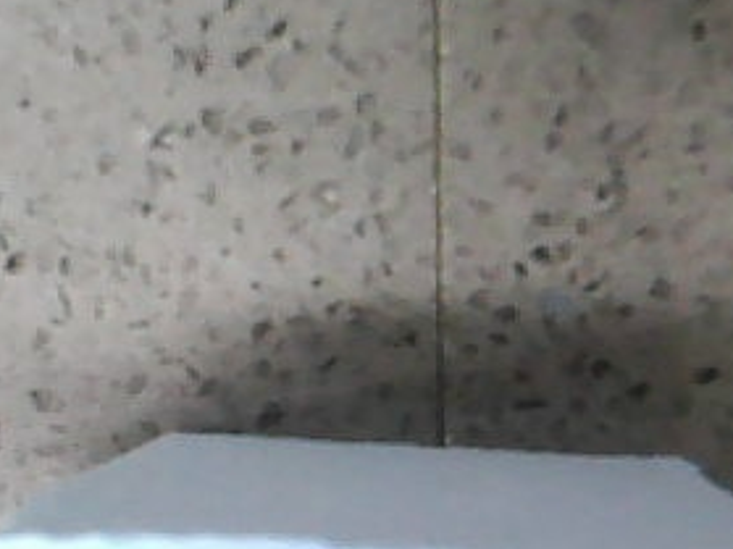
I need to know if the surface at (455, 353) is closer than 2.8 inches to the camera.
no
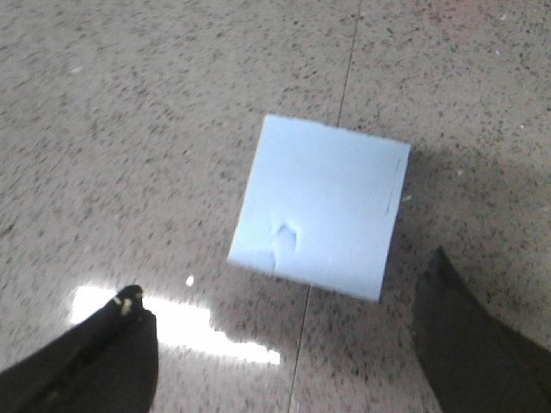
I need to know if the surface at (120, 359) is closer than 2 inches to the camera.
no
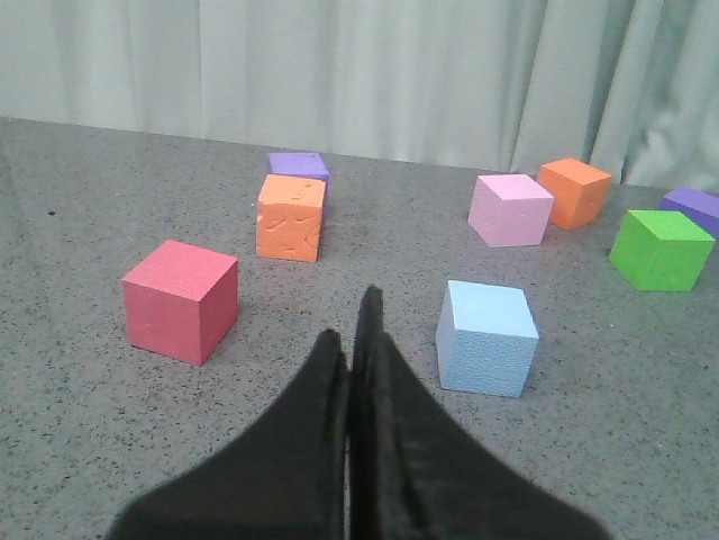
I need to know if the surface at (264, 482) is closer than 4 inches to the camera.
yes
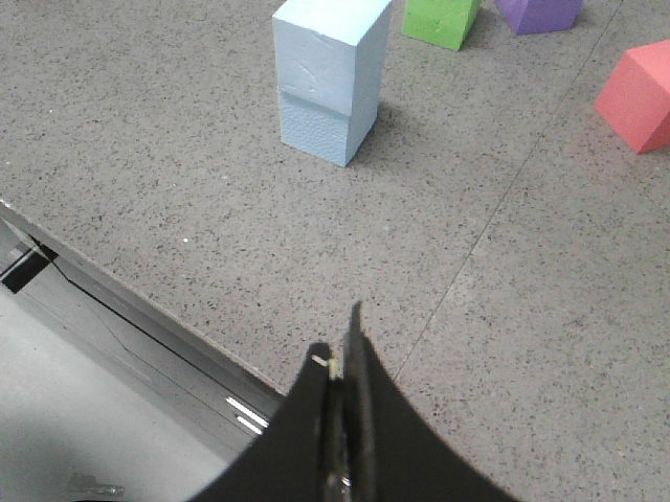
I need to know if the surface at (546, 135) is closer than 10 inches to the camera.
no
